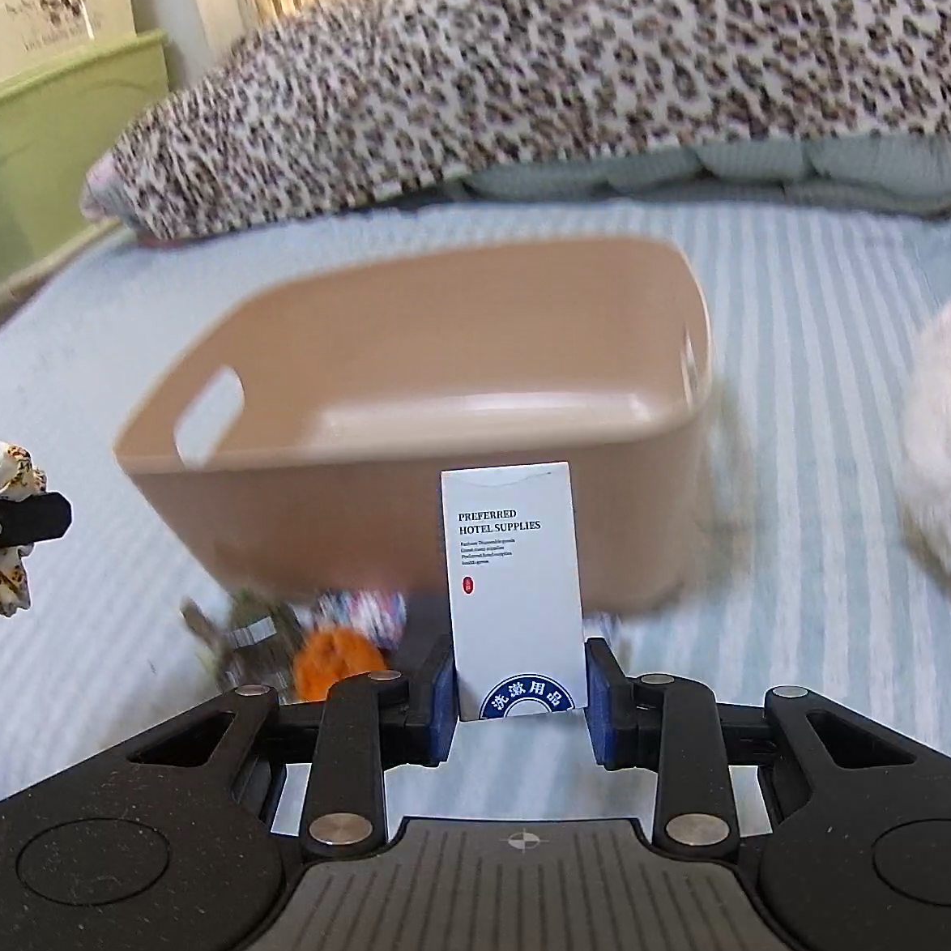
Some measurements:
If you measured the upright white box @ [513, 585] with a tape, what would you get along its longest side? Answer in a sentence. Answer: The estimate for the length of the upright white box @ [513, 585] is 2.2in.
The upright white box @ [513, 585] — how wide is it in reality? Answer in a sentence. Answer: The estimated width of the upright white box @ [513, 585] is 1.1in.
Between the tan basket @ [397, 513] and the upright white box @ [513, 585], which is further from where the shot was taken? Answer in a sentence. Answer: Comparing how far the upright white box @ [513, 585] and the tan basket @ [397, 513] are from the camera, the farther is the tan basket.
